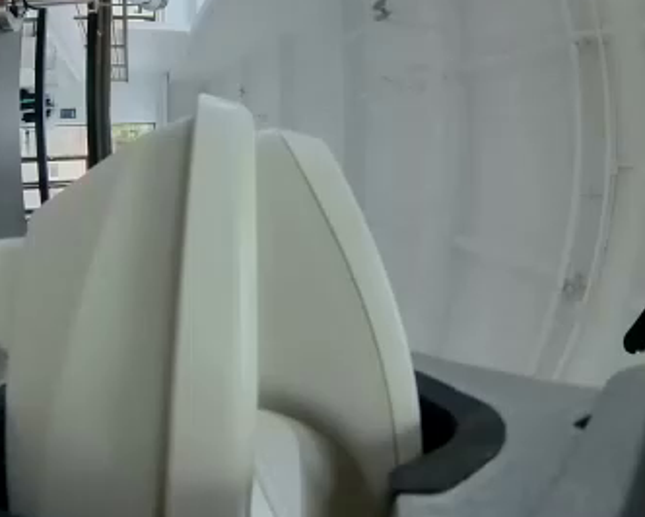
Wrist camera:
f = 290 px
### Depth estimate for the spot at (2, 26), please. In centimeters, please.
~29.8 cm

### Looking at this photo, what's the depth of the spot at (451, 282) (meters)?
~3.034 m

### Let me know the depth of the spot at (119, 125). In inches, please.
~254.6 in

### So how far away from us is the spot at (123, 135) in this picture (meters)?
~6.675 m

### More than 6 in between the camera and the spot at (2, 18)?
yes

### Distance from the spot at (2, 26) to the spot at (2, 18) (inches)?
~1.2 in

